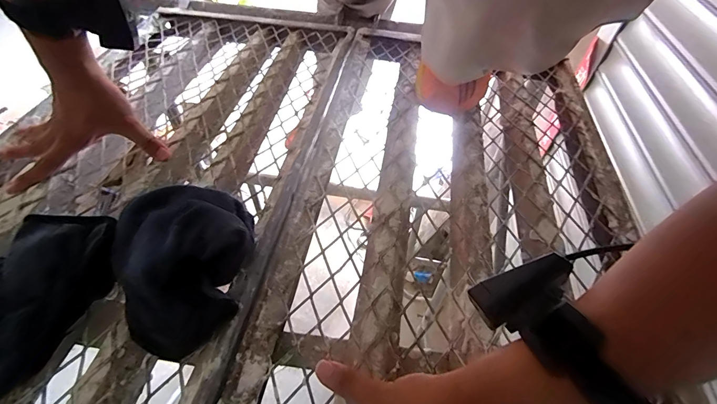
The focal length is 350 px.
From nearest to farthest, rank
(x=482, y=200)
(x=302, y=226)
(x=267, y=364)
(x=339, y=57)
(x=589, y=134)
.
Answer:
(x=267, y=364), (x=302, y=226), (x=482, y=200), (x=589, y=134), (x=339, y=57)

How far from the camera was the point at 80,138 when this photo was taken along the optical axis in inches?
15.98

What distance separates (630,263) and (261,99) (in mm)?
485

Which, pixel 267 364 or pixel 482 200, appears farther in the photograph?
pixel 482 200

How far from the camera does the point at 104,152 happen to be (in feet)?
1.499

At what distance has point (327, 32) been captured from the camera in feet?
2.174

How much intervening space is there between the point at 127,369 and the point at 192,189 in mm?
167

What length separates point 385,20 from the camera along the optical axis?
696mm

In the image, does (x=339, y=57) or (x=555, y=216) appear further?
(x=339, y=57)

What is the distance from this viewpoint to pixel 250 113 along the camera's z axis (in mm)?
502

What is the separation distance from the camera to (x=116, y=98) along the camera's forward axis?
398mm

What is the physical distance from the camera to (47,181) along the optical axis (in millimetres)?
409

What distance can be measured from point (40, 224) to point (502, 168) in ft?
1.740

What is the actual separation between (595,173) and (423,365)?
0.339 meters

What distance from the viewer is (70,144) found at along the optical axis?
407 mm

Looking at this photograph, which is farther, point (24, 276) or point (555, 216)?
point (555, 216)

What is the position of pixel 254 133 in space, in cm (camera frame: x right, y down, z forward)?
(-14.7, -9.7, 48.9)

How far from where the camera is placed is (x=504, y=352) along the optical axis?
8.69 inches

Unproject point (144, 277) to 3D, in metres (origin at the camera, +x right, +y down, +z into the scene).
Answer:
(-0.178, 0.063, 0.288)

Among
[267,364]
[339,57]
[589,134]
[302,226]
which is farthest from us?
[339,57]

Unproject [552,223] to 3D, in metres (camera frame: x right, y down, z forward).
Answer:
(0.228, 0.026, 0.405)

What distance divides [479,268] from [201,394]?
0.283 metres

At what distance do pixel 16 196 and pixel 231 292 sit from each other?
297 millimetres
